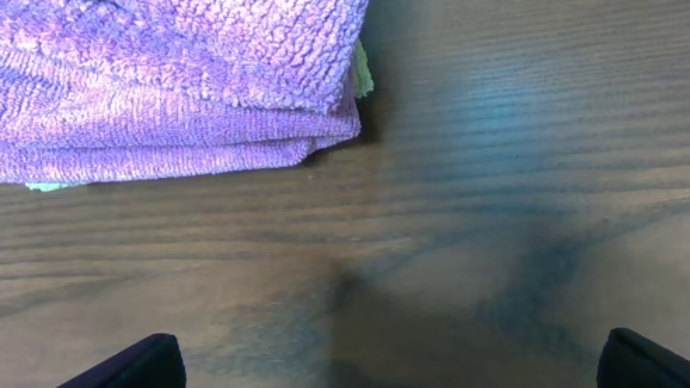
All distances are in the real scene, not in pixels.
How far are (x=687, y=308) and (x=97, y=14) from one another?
0.727ft

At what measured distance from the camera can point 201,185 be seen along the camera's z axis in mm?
224

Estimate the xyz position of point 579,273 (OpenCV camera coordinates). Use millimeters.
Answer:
(90, 31, 167)

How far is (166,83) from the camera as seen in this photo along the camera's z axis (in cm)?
15.3

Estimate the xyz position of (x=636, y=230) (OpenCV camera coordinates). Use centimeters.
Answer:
(11.4, 1.4, 16.9)

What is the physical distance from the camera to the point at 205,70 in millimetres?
150

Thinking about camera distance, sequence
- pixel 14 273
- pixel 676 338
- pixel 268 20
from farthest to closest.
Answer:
pixel 14 273, pixel 676 338, pixel 268 20

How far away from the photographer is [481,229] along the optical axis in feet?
0.60

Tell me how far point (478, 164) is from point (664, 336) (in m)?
0.10

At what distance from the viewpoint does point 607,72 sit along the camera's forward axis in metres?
0.20

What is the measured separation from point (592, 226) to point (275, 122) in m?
0.13

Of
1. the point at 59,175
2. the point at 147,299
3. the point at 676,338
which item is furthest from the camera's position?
the point at 147,299

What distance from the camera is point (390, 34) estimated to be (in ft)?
0.78

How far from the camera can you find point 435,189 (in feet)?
0.64

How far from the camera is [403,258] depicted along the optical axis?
186mm

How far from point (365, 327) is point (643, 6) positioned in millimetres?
201

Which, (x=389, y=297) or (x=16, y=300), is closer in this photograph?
(x=389, y=297)

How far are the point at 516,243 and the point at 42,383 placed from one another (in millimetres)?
207

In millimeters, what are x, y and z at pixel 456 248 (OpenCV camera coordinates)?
(46, 22, 183)

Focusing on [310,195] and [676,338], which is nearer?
[676,338]

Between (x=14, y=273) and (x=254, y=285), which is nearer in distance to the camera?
(x=254, y=285)

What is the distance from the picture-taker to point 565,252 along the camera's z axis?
0.564 ft

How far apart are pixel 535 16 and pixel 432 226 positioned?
0.404 feet
